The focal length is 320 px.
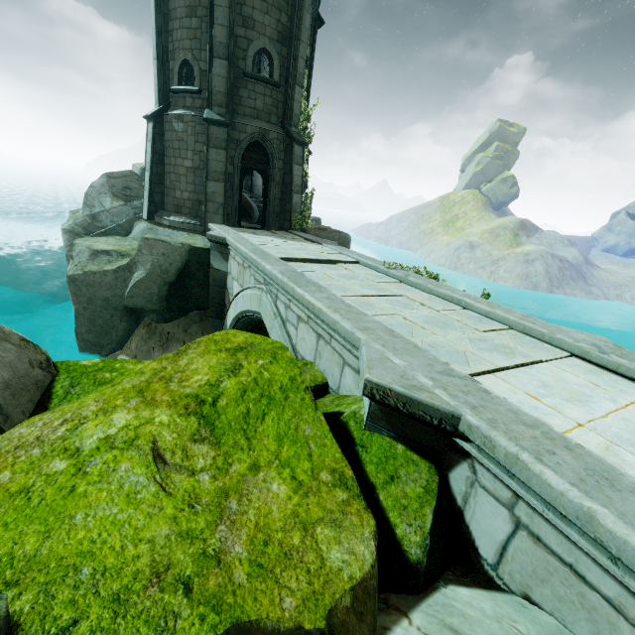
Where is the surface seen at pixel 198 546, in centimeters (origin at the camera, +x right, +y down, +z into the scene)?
(-71, 138, 191)

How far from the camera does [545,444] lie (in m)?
2.48

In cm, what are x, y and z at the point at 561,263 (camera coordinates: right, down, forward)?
(3050, -677, 3975)

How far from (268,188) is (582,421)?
13.8m

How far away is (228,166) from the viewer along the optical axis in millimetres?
12625

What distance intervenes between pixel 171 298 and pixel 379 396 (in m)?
10.4

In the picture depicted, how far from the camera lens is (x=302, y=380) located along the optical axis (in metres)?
3.35

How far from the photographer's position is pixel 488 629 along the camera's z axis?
6.89ft

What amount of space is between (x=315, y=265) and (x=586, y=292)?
144 feet

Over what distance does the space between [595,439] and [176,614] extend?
3690 millimetres

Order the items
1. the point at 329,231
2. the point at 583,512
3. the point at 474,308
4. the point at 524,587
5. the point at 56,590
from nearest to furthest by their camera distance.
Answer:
the point at 56,590 < the point at 583,512 < the point at 524,587 < the point at 474,308 < the point at 329,231

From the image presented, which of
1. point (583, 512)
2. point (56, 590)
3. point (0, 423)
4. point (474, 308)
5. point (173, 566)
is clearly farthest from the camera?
point (474, 308)

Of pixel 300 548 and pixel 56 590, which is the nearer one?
pixel 56 590

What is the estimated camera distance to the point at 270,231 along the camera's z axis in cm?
1419

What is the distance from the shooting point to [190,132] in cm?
1269

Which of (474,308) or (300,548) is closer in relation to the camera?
(300,548)

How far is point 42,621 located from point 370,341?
330 cm

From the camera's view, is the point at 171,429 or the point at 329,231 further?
the point at 329,231

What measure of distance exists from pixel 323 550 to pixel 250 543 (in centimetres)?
49

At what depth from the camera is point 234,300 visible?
972 centimetres

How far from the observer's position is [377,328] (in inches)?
171

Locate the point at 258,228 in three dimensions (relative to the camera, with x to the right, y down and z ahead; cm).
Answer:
(-273, -411, 1470)

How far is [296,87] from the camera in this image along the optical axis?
1316cm
